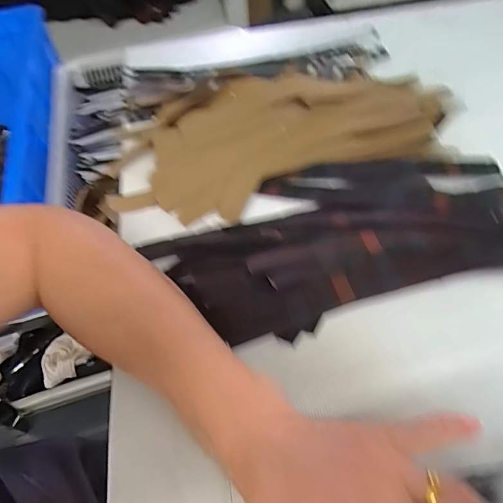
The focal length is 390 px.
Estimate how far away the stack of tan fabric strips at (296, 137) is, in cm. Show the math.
Edges: (111, 208), (441, 90)
Real size ~ 32.5 cm
Size in pixels = sqrt((441 - 111)**2 + (208 - 90)**2) = 350 px
Distance = focal length * real size / size in pixels = 390 * 32.5 / 350 = 36.2 cm
